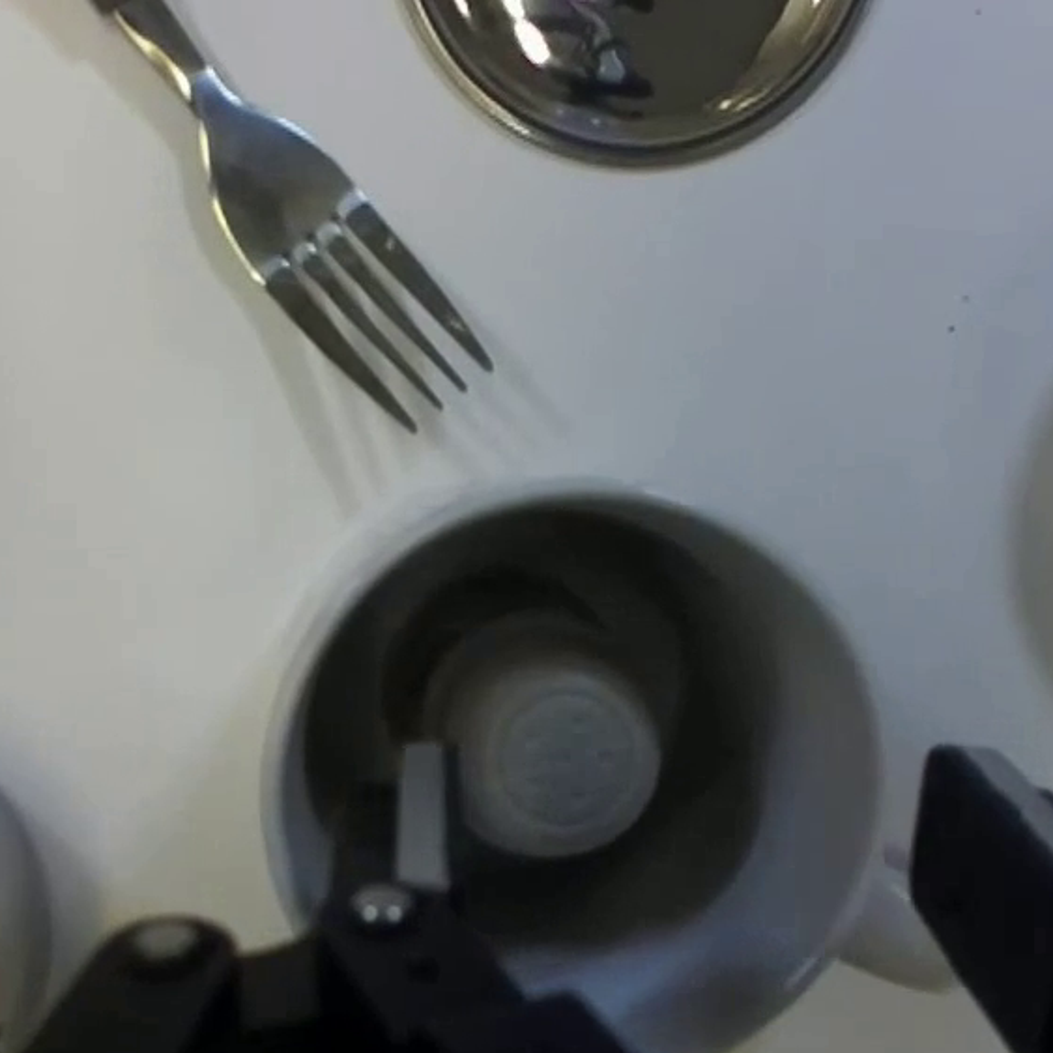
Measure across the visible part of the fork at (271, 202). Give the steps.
Actual size ≈ 2.4 cm
Opposite edges: (228, 239), (327, 156)
Size in pixels = √((327 - 228)² + (239 - 156)²) = 129 px
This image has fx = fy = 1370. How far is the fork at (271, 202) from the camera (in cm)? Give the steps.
Depth = focal length × actual size / size in pixels = 1370 × 2.4 / 129 = 25.5 cm
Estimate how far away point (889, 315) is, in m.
0.263
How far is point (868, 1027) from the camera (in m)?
0.283
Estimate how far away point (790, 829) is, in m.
0.196
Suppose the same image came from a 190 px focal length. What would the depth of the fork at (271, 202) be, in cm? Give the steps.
Depth = focal length × actual size / size in pixels = 190 × 2.4 / 129 = 3.5 cm
